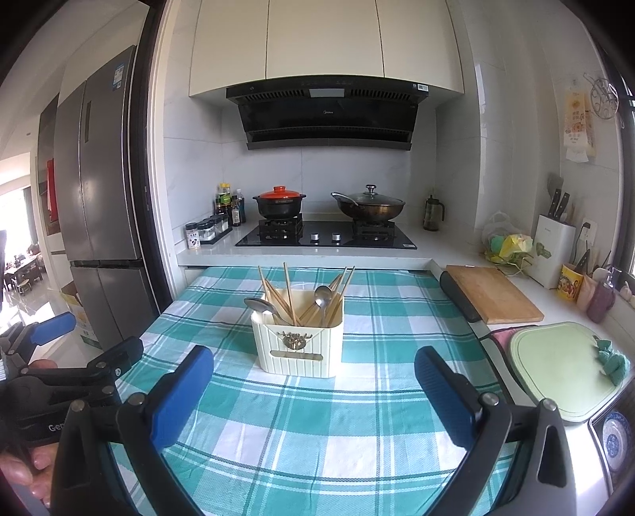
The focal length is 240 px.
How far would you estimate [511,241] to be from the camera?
64.4cm

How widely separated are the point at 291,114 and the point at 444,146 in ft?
2.659

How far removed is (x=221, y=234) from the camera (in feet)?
3.699

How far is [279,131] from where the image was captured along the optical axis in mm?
1085

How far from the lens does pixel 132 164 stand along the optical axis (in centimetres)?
69.1

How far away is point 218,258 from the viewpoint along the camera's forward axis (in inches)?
35.84

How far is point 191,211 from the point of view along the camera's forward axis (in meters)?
1.014

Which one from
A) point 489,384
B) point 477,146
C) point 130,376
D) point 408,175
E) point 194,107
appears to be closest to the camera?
point 489,384

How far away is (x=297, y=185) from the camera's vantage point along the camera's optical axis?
1319 millimetres

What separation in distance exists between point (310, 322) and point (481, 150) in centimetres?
92.7

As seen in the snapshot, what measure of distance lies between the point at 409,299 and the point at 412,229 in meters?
0.658

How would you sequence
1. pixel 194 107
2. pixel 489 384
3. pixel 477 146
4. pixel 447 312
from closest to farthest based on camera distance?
pixel 489 384 → pixel 447 312 → pixel 477 146 → pixel 194 107

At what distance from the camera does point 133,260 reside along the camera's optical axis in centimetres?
89.0

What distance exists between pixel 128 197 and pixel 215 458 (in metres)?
0.991

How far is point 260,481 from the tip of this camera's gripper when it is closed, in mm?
287

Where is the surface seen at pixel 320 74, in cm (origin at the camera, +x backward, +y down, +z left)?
(-75.1, -81.5, -3.0)

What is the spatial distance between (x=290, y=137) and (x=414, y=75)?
2.276ft

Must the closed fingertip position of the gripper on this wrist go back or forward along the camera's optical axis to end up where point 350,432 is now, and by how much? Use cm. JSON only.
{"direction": "forward", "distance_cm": 19.8}

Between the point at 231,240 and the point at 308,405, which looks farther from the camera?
the point at 231,240

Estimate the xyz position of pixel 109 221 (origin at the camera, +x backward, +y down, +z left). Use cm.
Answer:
(-81.9, -24.7, 94.5)

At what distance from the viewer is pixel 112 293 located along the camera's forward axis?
0.990m

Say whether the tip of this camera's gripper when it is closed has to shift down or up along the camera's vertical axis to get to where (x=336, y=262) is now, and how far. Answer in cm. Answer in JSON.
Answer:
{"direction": "up", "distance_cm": 8.1}

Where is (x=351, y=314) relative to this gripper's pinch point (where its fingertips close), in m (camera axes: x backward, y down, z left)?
(-0.506, 0.068, -0.098)

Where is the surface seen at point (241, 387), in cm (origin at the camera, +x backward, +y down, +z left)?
(-41.3, 21.4, 13.5)

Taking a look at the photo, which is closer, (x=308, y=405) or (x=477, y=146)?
(x=308, y=405)

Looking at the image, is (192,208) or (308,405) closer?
(308,405)

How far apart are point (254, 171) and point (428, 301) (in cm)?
114.6
